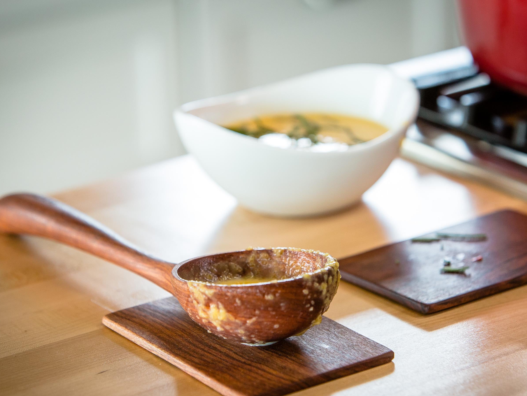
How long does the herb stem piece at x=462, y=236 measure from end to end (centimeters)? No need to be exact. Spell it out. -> four centimetres
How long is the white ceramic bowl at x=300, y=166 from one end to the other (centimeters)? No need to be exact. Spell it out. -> seventeen centimetres
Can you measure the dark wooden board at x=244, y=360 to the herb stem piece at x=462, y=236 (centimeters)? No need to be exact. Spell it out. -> twenty-two centimetres
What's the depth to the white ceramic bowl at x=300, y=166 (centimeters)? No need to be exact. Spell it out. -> eighty-six centimetres
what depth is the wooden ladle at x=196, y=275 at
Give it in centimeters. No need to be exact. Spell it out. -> seventy-three centimetres
